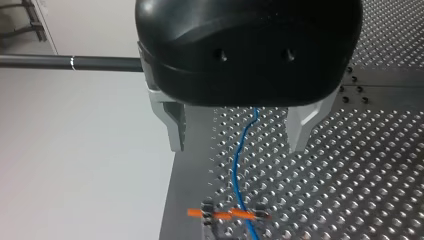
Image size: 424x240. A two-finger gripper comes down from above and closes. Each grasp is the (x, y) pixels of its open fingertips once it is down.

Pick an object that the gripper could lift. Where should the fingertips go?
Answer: [[227, 195], [245, 191]]

